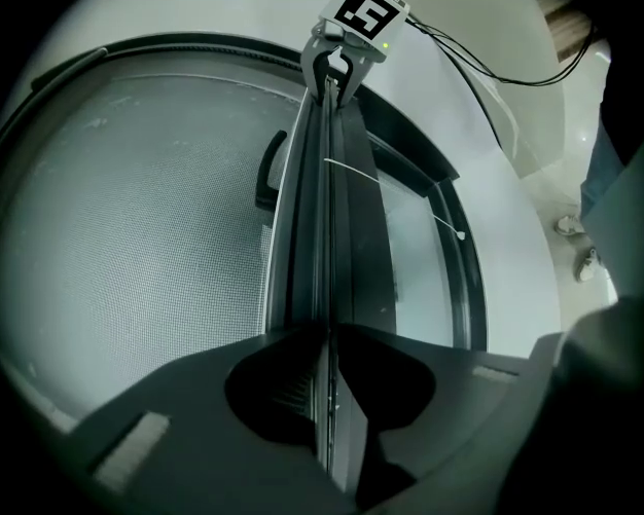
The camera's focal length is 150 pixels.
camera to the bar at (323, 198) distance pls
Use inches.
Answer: approximately 5.1 in
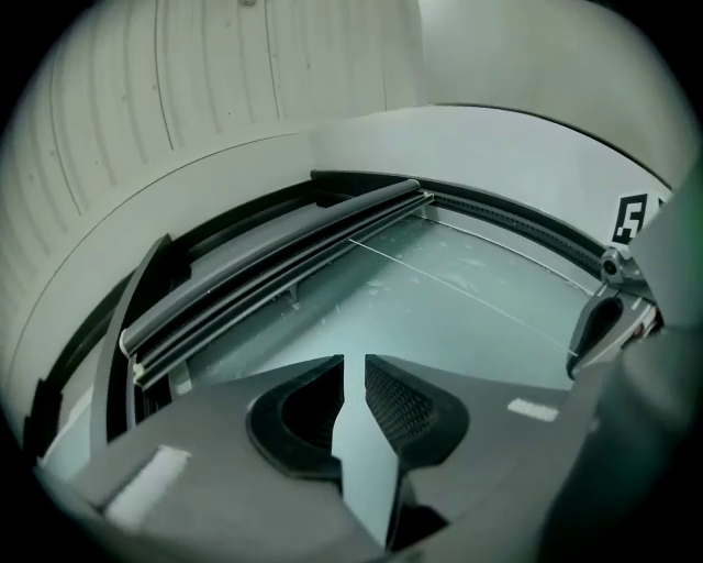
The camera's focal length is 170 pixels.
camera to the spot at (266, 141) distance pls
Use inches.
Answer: approximately 28.1 in
